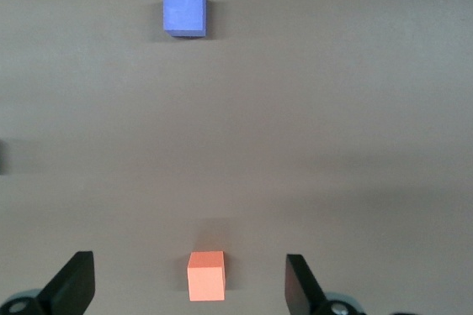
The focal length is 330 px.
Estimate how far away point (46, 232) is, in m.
0.621
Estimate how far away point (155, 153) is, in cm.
58.5
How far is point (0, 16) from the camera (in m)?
0.558
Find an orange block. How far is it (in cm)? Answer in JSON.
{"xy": [205, 265], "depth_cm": 57.0}
